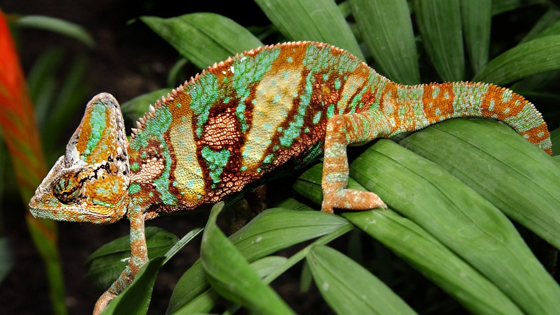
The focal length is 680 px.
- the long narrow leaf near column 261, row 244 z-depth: 33 centimetres
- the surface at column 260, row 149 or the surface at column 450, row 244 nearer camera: the surface at column 450, row 244
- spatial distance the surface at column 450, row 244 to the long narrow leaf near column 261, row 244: 9 centimetres
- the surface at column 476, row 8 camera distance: 40 centimetres
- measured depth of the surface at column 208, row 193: 41 centimetres
